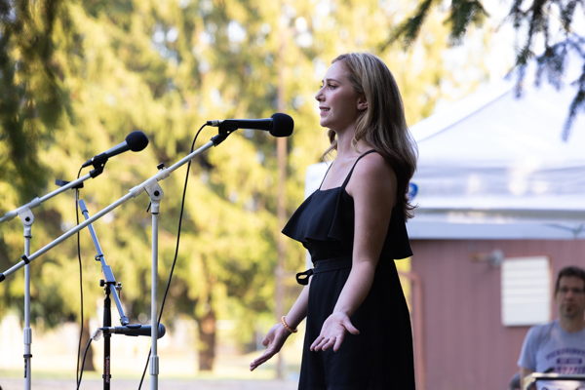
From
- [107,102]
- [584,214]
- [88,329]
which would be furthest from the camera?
[88,329]

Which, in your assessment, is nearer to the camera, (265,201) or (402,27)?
(402,27)

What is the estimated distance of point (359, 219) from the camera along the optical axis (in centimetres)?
393

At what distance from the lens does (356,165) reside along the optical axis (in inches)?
160

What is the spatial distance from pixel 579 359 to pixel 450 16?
2286 millimetres

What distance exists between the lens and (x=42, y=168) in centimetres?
475

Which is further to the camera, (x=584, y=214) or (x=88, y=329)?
(x=88, y=329)

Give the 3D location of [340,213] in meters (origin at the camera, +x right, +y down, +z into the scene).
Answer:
(0.14, 0.05, 4.07)

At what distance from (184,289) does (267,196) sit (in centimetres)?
342

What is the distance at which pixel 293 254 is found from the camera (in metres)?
37.2

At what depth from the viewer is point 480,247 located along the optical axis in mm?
20203

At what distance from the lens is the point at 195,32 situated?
125 feet

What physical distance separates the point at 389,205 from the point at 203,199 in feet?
102

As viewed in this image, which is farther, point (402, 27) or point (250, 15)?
point (250, 15)

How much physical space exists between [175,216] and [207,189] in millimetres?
1673

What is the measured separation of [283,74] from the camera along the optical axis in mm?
37281

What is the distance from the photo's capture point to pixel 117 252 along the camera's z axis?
33594mm

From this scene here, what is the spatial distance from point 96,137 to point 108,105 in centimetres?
102

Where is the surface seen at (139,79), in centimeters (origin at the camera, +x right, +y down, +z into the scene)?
(-378, -287, 3553)

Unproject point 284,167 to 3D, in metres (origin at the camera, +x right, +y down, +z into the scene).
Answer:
(-0.21, -0.71, 36.44)

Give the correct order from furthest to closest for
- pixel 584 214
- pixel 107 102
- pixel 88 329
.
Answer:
1. pixel 88 329
2. pixel 107 102
3. pixel 584 214

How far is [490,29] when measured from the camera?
8047mm

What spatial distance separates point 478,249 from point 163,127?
54.2ft
